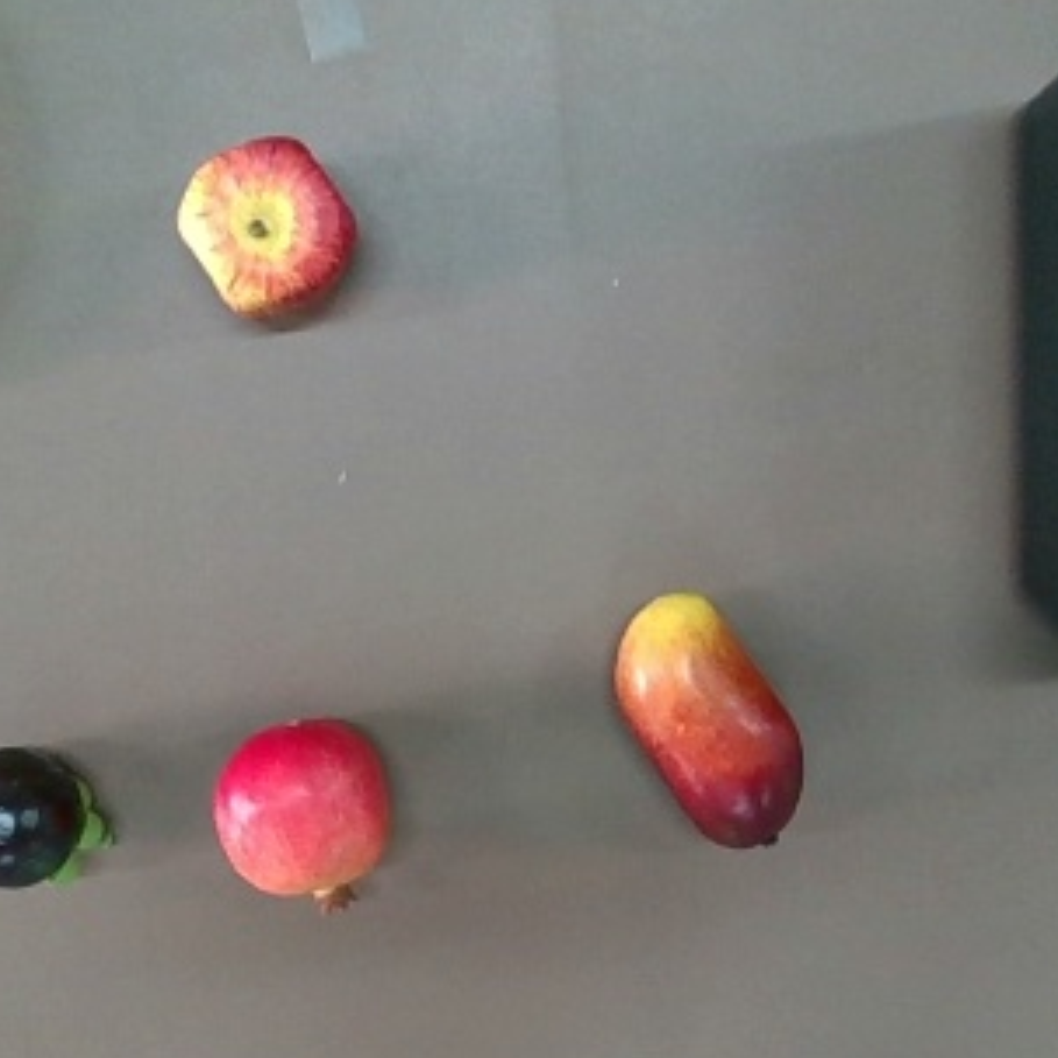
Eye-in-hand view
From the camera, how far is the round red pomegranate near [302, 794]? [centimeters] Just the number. 57.2
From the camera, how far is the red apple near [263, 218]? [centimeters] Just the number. 52.3
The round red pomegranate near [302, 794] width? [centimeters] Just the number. 7.4
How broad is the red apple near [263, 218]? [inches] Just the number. 2.3
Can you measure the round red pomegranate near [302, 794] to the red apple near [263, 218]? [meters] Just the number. 0.233
